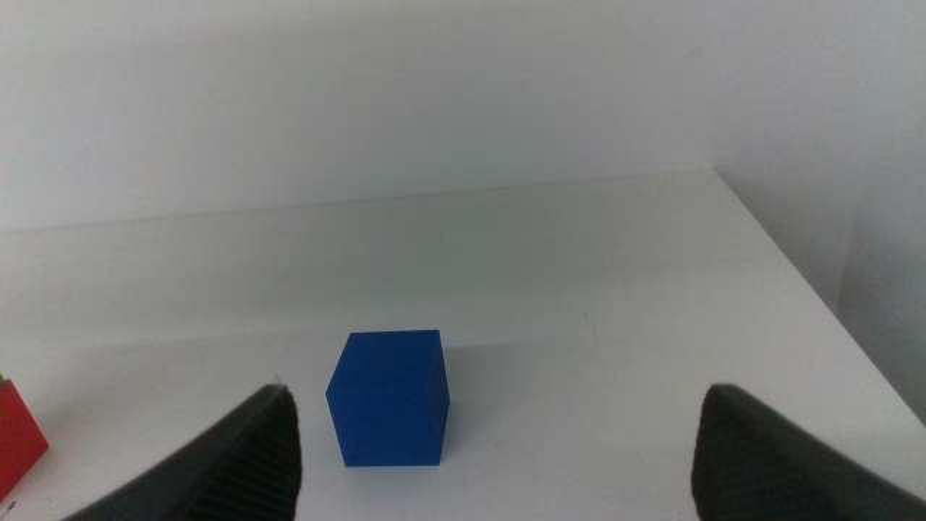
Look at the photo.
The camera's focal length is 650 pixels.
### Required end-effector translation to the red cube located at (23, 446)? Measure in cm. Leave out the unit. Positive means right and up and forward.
[-24.6, -14.6, 19.8]

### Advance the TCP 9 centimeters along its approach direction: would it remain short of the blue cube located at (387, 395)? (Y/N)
Y

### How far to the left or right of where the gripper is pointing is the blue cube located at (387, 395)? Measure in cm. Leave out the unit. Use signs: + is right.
-4.1

